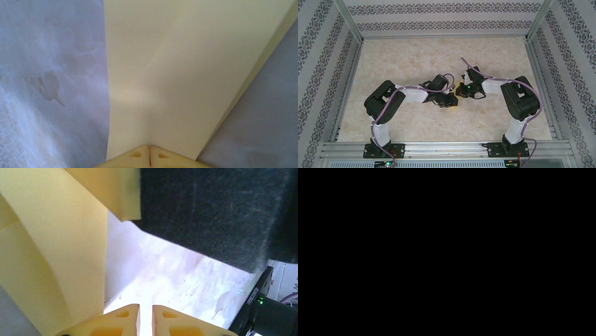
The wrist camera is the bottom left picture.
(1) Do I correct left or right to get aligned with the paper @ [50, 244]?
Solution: left
